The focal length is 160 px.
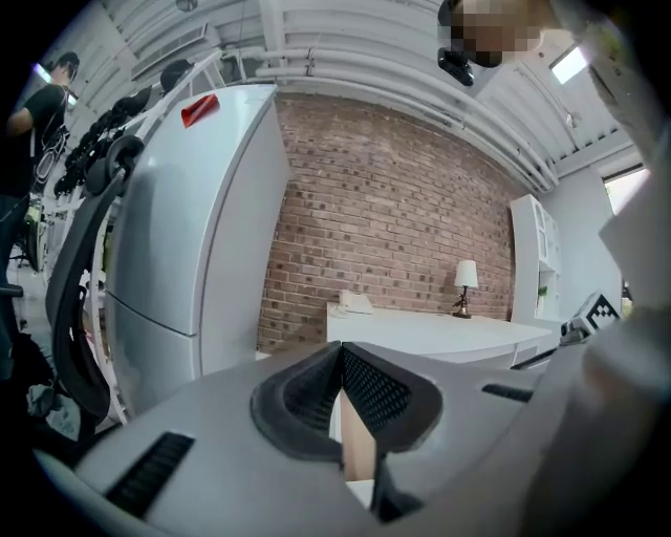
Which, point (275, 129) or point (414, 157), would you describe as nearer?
point (275, 129)

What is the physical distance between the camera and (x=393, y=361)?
0.067m

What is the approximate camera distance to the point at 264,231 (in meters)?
0.699

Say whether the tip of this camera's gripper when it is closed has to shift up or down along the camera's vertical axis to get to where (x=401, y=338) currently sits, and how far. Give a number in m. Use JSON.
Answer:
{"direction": "down", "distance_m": 0.159}

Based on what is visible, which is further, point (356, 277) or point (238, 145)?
point (356, 277)

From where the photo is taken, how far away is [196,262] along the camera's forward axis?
0.961ft

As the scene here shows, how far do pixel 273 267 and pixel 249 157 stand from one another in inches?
23.88

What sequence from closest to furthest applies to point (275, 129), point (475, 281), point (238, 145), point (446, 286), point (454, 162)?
point (238, 145)
point (275, 129)
point (475, 281)
point (446, 286)
point (454, 162)

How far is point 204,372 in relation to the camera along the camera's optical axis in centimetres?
32.6

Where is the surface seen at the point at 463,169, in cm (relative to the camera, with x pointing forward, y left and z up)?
(109.7, -117.6, 90.3)

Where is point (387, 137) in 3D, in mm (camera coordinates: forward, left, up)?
(1031, -400, 1031)

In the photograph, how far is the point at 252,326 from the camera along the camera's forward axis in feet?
2.311

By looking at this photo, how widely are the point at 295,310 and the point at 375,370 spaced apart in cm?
88.6

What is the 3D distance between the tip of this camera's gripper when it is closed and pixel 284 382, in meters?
0.065

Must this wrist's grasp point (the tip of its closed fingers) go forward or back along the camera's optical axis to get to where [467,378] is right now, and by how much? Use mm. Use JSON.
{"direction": "back", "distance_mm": 66}

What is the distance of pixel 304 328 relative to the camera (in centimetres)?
88.3

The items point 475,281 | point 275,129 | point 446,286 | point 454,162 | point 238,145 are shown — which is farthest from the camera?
point 454,162

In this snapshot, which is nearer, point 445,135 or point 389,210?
point 389,210

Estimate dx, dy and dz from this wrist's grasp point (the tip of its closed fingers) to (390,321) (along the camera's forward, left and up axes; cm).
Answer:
(51.4, -21.5, -17.9)

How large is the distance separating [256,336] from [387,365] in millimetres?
915

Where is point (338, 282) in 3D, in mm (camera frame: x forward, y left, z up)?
(921, -4, -97)

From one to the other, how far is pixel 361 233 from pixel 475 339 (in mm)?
783

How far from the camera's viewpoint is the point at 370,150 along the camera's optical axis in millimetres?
1004

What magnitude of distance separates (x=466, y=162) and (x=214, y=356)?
7.252 ft

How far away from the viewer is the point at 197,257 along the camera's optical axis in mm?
294

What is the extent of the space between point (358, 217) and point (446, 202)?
0.744m

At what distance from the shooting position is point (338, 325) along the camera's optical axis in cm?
47.4
